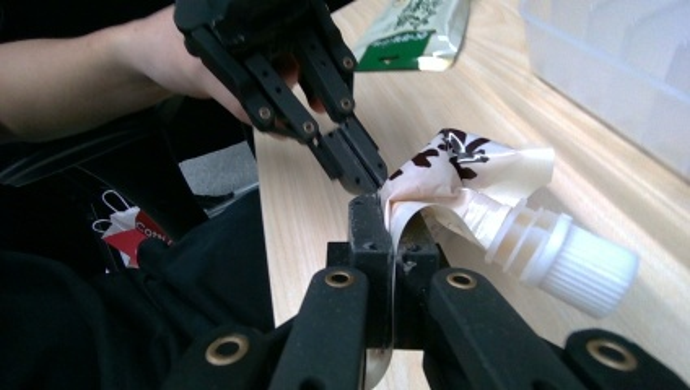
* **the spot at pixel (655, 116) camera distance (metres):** 0.16
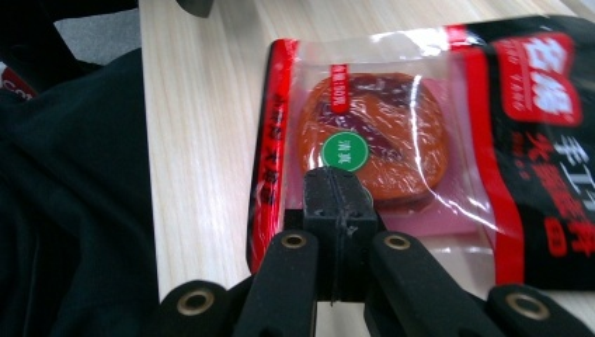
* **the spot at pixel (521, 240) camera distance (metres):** 0.11
